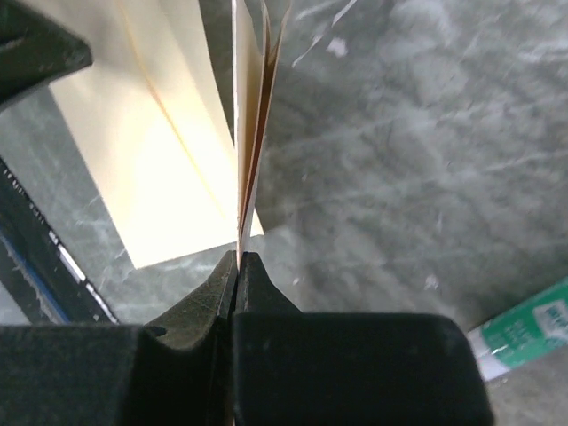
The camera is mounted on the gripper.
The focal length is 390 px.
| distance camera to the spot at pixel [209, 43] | 7 inches |
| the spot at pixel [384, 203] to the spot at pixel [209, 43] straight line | 5 inches |
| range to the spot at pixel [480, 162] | 6 inches |
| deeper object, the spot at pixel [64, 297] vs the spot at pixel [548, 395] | the spot at pixel [64, 297] |
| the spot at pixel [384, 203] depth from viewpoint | 7 inches |
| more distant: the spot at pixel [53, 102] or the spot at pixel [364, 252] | the spot at pixel [53, 102] |
